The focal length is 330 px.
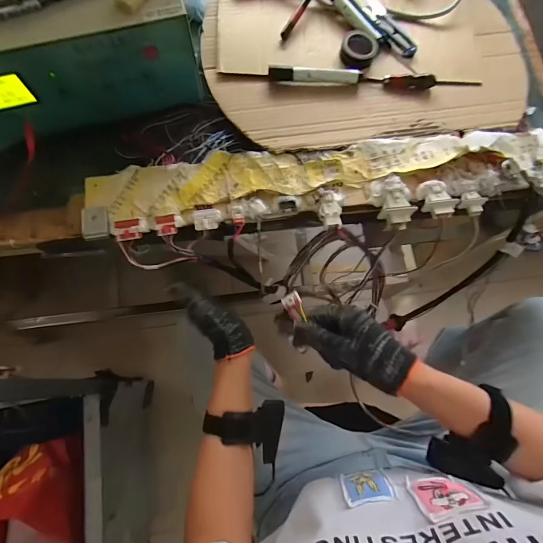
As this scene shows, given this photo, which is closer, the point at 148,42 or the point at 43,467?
the point at 148,42

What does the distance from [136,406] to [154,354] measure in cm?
24.6

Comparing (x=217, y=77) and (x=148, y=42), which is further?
(x=217, y=77)

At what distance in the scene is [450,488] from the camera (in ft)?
0.93

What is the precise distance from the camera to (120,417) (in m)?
0.82

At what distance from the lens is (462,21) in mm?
520

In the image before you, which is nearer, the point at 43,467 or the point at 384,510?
the point at 384,510

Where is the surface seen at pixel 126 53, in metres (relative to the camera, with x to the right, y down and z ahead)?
(-0.167, -0.251, 0.385)

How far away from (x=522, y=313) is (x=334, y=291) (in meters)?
0.37

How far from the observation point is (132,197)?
1.384 ft

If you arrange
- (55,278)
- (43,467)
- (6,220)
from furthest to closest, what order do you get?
1. (55,278)
2. (43,467)
3. (6,220)

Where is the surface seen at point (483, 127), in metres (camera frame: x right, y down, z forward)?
(0.301, -0.205, 0.475)

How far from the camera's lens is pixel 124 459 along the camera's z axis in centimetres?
80.5

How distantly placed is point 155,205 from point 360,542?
0.39 metres

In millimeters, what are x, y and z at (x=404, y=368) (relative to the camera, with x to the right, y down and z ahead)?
(132, 96, 332)

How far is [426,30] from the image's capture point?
20.32 inches

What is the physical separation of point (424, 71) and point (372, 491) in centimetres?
54.3

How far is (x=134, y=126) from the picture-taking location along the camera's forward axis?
46.6cm

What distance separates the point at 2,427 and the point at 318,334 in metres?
1.00

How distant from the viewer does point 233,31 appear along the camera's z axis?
0.50m

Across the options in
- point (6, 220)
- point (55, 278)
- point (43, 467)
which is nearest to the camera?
point (6, 220)

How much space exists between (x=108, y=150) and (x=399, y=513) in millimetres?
529

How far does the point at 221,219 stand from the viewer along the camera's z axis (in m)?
0.42
